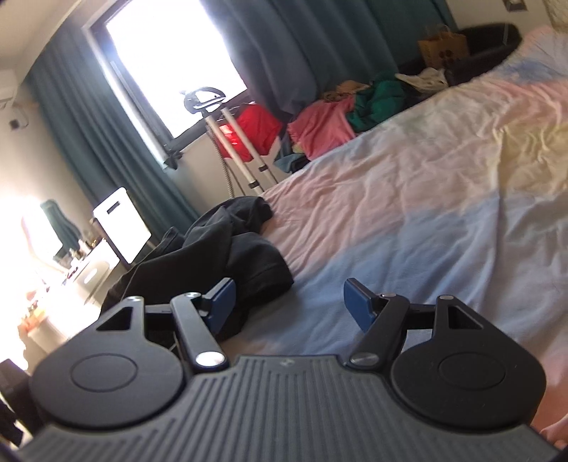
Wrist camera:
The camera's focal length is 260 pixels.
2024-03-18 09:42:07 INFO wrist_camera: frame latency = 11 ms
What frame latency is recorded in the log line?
The recorded frame latency is 11 ms.
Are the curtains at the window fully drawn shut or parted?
The curtains are parted, leaving the bright window exposed.
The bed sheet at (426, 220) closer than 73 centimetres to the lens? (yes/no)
Yes
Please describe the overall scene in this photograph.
The photograph shows a bed covered with a pale pink and blue sheet, with a dark garment lying near its edge and colourful clothes piled towards the far side. A bright window with dark curtains stands in the background, beside a cluttered white surface on the left. Black gripper parts occupy the bottom of the view.
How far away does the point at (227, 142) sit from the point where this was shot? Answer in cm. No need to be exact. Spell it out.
One hundred thirteen centimetres
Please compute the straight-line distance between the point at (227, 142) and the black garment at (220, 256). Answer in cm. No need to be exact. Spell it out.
Eighty-four centimetres
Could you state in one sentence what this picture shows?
The picture shows a bedroom viewed from behind a black gripper, with a dark garment and other clothes lying on a bed near a window.
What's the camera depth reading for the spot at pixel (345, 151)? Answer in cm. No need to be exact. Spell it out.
Sixty-one centimetres
